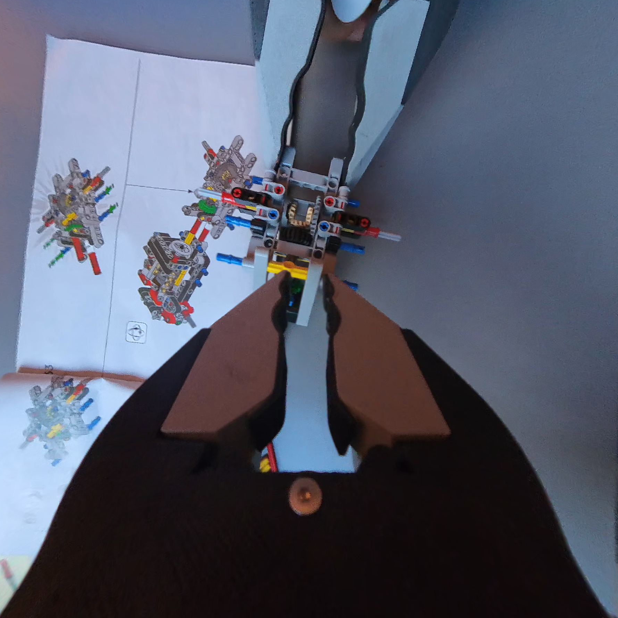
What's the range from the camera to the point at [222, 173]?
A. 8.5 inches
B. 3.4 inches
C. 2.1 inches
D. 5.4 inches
A
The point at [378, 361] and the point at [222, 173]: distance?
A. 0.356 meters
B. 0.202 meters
B
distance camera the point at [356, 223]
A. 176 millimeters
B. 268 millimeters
A
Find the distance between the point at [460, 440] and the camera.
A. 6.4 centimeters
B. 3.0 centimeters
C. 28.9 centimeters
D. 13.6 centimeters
A
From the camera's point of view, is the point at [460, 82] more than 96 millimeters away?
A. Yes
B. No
A
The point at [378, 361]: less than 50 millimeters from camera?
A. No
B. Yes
A
